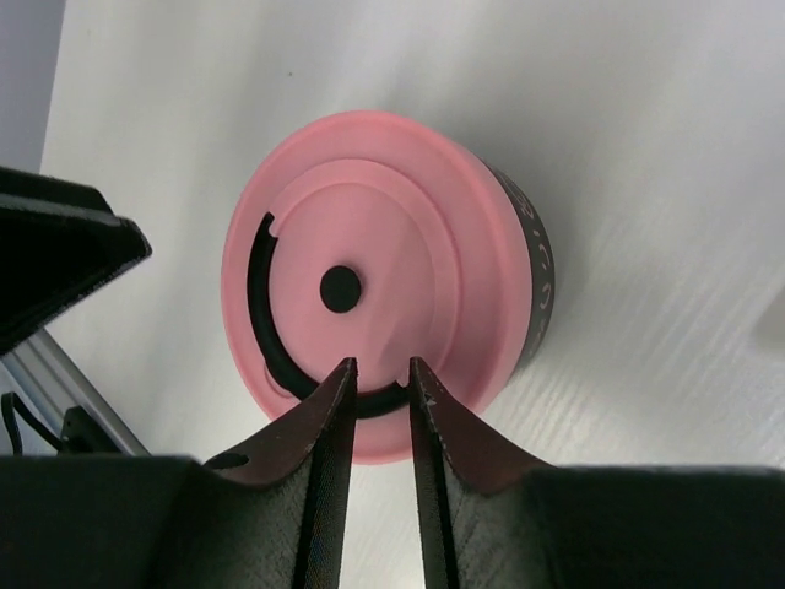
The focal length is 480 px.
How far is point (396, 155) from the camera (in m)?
0.151
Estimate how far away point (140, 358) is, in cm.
37.0
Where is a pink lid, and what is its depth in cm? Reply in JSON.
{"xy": [396, 260], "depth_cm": 15.3}
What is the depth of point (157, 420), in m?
0.363
